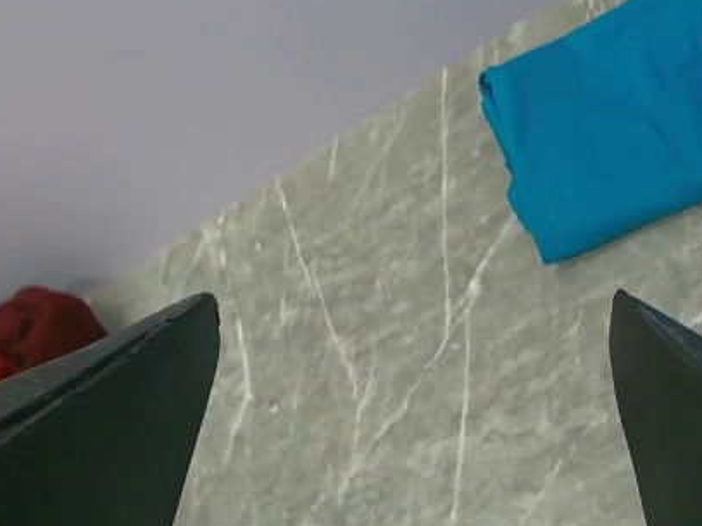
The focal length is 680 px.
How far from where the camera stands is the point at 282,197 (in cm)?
80.6

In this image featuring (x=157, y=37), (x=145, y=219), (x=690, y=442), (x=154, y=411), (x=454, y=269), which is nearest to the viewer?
(x=690, y=442)

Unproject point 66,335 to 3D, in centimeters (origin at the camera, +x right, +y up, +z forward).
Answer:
(-32.5, -8.2, 82.9)

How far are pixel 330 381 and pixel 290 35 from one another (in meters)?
0.342

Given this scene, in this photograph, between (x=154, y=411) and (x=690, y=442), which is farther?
(x=154, y=411)

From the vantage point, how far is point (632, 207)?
19.47 inches

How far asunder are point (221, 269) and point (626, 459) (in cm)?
51.3

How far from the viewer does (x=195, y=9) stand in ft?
2.113

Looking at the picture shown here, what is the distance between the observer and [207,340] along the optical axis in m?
0.147

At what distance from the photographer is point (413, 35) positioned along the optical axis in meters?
0.693

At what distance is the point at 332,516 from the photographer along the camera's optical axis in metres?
0.585

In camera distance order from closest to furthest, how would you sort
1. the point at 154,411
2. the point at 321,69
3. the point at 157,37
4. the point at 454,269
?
the point at 154,411, the point at 454,269, the point at 157,37, the point at 321,69

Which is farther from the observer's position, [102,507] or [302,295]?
[302,295]

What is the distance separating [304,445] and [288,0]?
416 millimetres

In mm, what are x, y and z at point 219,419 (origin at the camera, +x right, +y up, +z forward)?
(-130, -158, 715)

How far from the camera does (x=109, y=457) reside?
107mm

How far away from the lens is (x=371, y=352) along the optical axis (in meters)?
0.630

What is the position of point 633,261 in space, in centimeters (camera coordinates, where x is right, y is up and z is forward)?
(22.0, 0.1, 50.6)

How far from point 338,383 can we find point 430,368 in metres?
0.097

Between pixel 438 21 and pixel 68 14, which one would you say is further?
pixel 438 21

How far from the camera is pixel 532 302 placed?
54.8 cm

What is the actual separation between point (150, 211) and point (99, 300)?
0.174 m

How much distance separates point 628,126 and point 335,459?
0.376 metres
